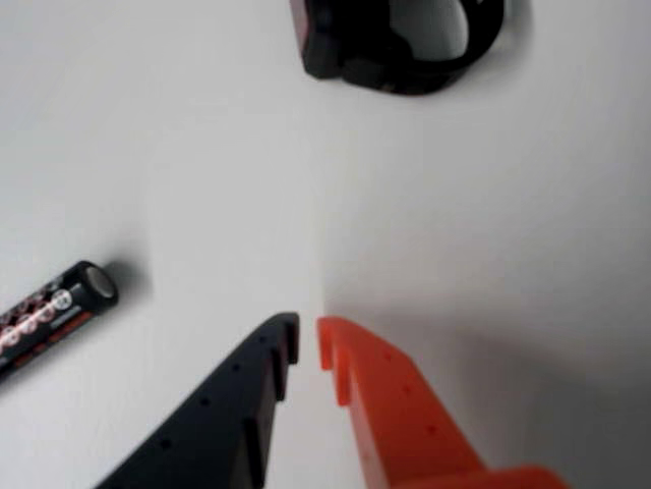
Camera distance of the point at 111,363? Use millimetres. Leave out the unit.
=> 432
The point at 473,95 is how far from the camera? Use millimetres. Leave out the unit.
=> 432
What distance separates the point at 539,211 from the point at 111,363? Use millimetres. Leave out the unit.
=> 220
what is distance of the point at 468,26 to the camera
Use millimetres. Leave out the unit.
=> 438
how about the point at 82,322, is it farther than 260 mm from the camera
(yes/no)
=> yes
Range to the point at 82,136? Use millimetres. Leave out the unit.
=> 447
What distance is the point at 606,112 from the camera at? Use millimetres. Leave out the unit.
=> 426
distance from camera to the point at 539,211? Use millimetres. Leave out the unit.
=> 423
